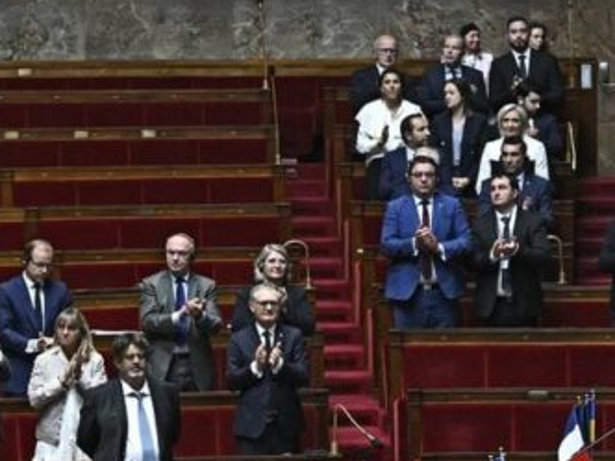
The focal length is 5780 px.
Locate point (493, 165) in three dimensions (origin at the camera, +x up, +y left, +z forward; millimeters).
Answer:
(222, -637, 19791)

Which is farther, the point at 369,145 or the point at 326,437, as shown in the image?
the point at 369,145

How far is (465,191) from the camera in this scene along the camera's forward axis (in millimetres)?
20492

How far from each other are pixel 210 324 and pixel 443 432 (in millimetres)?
877

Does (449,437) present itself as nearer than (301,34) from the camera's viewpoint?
Yes

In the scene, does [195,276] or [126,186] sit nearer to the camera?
[195,276]

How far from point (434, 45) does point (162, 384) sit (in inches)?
446

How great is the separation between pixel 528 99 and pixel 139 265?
1.95 meters

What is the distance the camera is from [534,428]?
17034 millimetres

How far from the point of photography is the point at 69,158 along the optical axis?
876 inches

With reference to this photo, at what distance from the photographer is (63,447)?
1663 centimetres

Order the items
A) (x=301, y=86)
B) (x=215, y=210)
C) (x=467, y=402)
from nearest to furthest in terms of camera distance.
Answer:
(x=467, y=402) → (x=215, y=210) → (x=301, y=86)

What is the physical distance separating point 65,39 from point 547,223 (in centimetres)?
872

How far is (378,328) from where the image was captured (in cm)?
1905

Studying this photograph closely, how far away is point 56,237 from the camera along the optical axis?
802 inches

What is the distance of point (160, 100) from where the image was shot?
2381 centimetres

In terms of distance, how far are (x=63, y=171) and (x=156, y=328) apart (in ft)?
13.4

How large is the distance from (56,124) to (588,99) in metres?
2.16

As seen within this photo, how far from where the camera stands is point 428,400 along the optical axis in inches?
671

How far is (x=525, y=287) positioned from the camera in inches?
734

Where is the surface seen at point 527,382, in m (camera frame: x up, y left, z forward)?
(-0.47, -0.68, 18.04)

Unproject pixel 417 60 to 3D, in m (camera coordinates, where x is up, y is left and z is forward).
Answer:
(0.76, -0.49, 25.78)

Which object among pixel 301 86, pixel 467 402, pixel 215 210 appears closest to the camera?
pixel 467 402
